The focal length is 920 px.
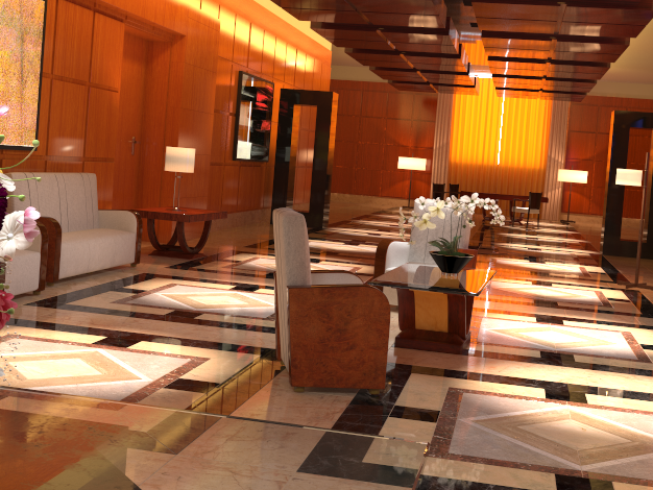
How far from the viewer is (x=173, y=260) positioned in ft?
34.4

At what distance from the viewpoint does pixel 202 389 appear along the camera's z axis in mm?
4978

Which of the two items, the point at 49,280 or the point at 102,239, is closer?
the point at 49,280

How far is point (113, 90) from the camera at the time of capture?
10.4m

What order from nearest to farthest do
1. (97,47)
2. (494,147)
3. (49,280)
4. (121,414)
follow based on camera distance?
(121,414)
(49,280)
(97,47)
(494,147)

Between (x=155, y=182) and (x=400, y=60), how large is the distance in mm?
7152

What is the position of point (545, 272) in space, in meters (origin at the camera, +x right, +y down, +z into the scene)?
(2.89, 0.36, 12.20)

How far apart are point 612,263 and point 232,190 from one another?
6.17 m

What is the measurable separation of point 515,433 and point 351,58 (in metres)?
22.4

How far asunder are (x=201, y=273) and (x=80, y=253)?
1.53 m

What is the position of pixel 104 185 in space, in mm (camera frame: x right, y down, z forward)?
(-2496, -680, 10458)

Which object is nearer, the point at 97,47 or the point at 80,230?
the point at 80,230

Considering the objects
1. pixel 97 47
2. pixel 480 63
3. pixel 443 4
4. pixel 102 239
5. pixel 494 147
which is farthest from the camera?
pixel 494 147

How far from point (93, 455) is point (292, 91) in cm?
1546

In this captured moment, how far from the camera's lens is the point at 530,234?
20.0 metres

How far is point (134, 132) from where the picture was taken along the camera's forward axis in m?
12.0

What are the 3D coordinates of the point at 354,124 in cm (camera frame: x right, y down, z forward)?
(85, -370, 2820)

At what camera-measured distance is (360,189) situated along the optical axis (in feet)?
92.9

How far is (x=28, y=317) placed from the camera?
657 centimetres

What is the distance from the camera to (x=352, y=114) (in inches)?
1110

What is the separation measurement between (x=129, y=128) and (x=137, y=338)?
6207 millimetres

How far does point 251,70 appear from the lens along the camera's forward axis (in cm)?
1557

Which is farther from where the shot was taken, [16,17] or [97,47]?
[97,47]
